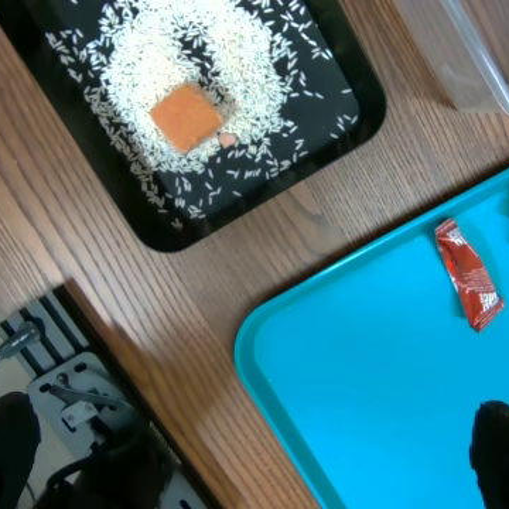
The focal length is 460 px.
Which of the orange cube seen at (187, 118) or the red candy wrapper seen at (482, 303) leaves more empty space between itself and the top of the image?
the red candy wrapper
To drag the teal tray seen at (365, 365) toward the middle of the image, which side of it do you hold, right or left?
left
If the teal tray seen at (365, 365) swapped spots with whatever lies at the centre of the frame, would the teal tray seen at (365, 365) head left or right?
left
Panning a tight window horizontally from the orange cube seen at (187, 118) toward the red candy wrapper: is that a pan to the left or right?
right
